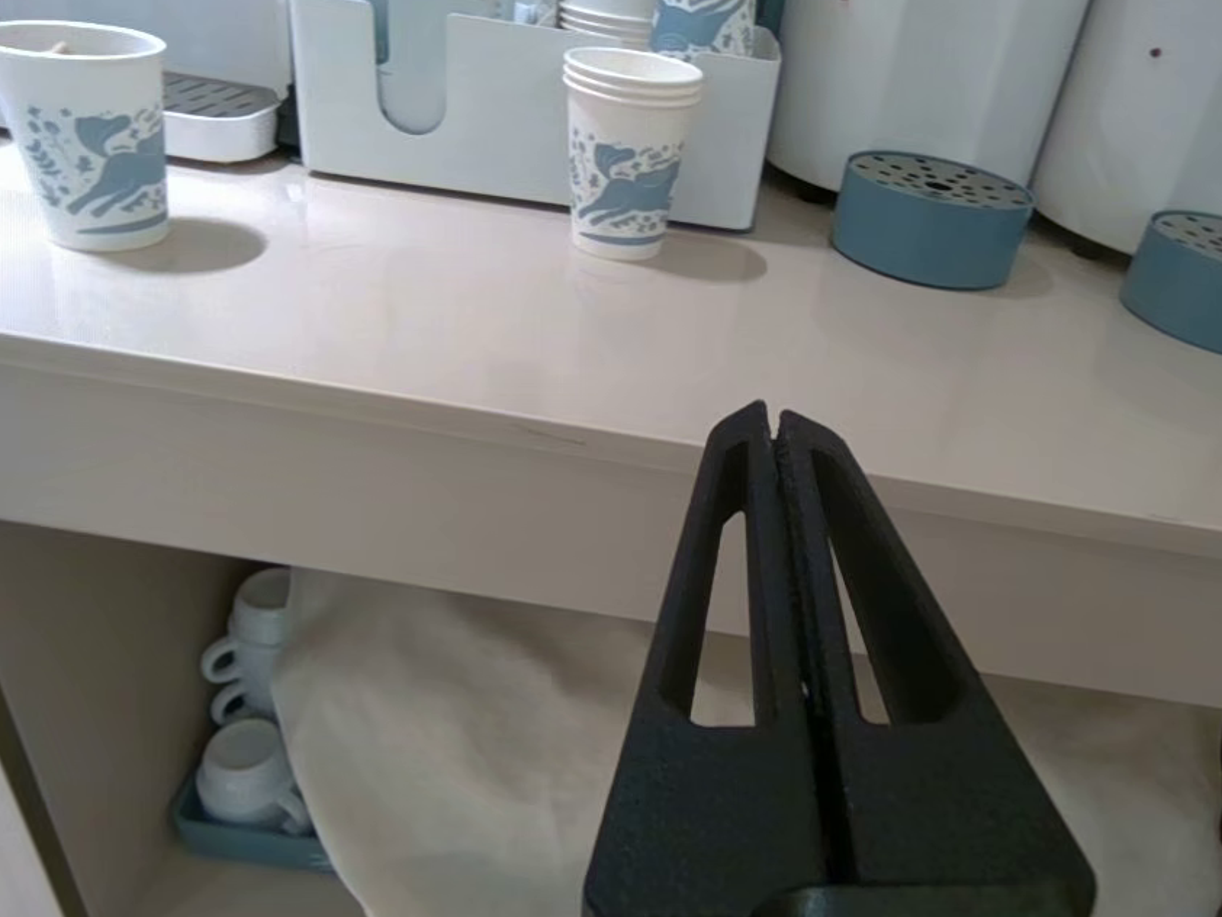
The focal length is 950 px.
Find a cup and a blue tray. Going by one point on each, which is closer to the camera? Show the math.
Cup: pixel (74, 71), depth ~ 39.6 cm
Blue tray: pixel (216, 840), depth ~ 71.8 cm
Compare the depths: 39.6 < 71.8
Closer to the camera: cup
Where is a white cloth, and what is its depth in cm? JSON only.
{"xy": [454, 695], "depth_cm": 68.0}
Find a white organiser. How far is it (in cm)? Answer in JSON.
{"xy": [494, 151], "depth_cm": 56.7}
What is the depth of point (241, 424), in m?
0.391
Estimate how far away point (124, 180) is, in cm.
43.1
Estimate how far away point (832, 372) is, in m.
0.451
